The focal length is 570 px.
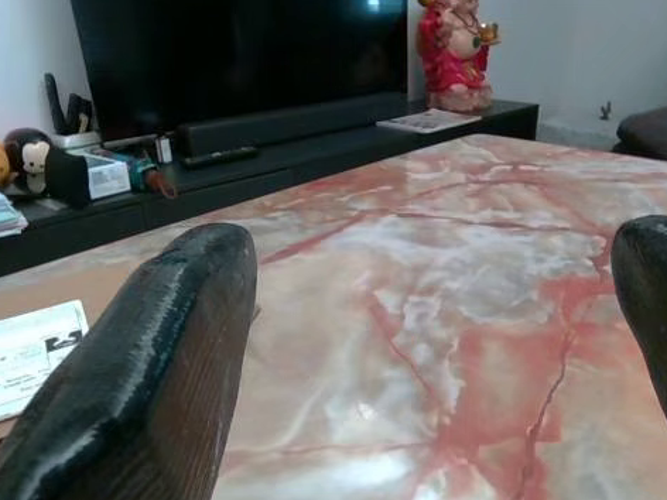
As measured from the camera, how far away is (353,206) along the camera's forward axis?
23.04 inches

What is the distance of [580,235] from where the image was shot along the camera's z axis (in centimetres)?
48.2

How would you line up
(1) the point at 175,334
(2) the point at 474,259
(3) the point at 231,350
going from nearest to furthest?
(1) the point at 175,334 → (3) the point at 231,350 → (2) the point at 474,259

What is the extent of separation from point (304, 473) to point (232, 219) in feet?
1.168

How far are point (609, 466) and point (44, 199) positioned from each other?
1186 millimetres

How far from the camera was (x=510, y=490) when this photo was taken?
0.234 meters

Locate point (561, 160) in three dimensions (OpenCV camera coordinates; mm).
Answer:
(289, -113, 711)

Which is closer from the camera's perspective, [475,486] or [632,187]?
[475,486]

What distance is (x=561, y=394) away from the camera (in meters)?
0.289

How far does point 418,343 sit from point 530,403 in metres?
0.079

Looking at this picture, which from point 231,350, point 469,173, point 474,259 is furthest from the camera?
point 469,173

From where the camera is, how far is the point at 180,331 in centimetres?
6.5

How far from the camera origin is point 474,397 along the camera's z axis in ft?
0.956

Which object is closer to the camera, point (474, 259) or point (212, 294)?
point (212, 294)

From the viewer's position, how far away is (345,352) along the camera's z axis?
13.33 inches

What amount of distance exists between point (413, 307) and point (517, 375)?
96 millimetres

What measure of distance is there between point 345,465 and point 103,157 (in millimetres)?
1084

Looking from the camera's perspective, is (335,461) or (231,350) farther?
(335,461)

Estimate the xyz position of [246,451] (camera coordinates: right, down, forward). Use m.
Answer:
(-0.041, 0.095, 0.265)

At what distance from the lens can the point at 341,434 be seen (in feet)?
0.895

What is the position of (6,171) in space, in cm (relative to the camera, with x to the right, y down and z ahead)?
(-70.6, -16.8, 127.7)

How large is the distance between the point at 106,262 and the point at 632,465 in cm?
42.1

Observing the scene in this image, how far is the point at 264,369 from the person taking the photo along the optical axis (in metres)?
0.326
